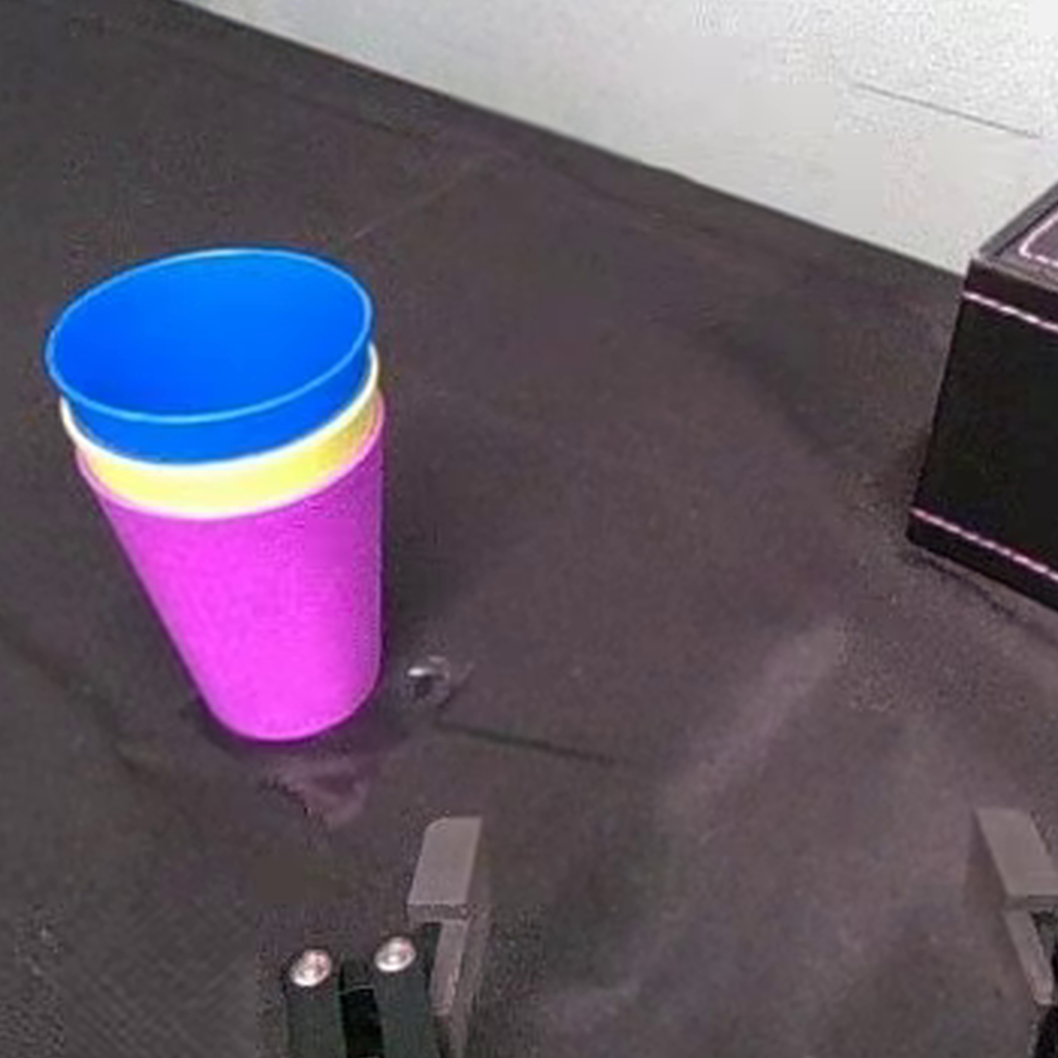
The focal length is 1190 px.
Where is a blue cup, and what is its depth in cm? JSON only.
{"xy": [197, 357], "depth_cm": 26.4}
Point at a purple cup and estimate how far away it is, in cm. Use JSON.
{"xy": [263, 598], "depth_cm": 24.9}
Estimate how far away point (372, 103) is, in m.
0.58
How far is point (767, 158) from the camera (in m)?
0.82
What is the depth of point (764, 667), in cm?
31.3
